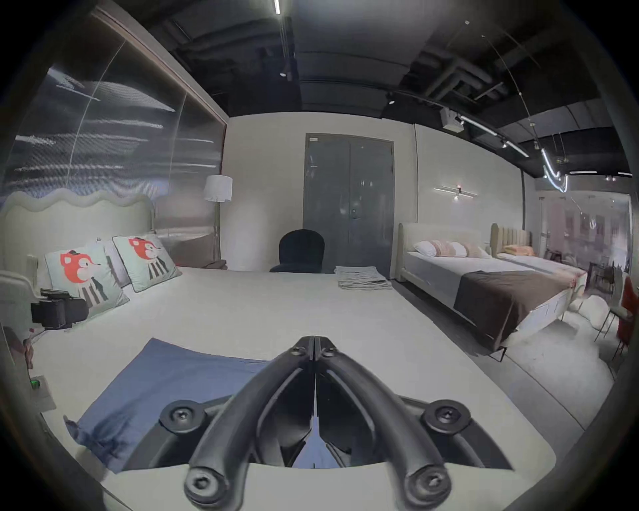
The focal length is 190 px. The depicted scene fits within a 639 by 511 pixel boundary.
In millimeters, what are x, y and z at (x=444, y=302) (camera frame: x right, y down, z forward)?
(1268, 469, 1623)

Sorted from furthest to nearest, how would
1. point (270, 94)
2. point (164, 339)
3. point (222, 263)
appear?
point (270, 94)
point (222, 263)
point (164, 339)

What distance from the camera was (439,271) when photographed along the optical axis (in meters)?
1.79

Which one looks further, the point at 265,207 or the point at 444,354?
the point at 265,207

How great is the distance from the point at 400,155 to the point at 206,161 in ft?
9.88

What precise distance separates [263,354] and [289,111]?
10.962 ft

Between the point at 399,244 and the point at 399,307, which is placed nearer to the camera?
the point at 399,307

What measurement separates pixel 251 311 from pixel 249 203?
2.37 meters

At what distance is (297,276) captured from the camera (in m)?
1.23

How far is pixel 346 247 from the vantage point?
2.91m

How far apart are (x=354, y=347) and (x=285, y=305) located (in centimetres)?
38.2

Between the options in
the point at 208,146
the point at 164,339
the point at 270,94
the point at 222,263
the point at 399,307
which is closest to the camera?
the point at 164,339

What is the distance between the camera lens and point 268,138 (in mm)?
2552

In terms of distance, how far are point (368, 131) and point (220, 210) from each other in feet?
8.86

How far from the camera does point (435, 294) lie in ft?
5.93

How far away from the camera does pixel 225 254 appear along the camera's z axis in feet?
9.04

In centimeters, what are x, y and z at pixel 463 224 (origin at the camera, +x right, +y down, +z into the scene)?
(269.7, -60.2, 284.4)

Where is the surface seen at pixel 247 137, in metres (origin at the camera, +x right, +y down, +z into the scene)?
(-1.162, -1.927, 2.532)

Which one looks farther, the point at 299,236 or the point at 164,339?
the point at 299,236

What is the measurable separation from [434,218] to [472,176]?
1367 mm

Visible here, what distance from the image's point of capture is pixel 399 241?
2.83 m

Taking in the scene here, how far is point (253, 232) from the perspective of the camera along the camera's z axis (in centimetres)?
274.8

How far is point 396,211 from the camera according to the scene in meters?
2.83
